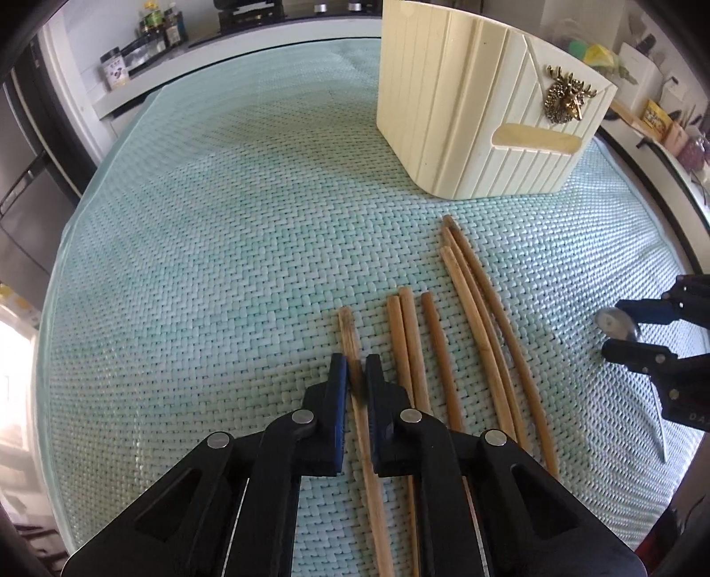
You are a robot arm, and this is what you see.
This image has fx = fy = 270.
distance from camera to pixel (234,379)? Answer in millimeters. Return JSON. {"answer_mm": 122}
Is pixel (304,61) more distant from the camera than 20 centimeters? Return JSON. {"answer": true}
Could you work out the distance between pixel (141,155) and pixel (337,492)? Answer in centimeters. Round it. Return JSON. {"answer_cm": 37}
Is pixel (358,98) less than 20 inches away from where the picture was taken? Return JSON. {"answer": true}
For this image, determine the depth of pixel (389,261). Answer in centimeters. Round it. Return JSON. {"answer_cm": 15}
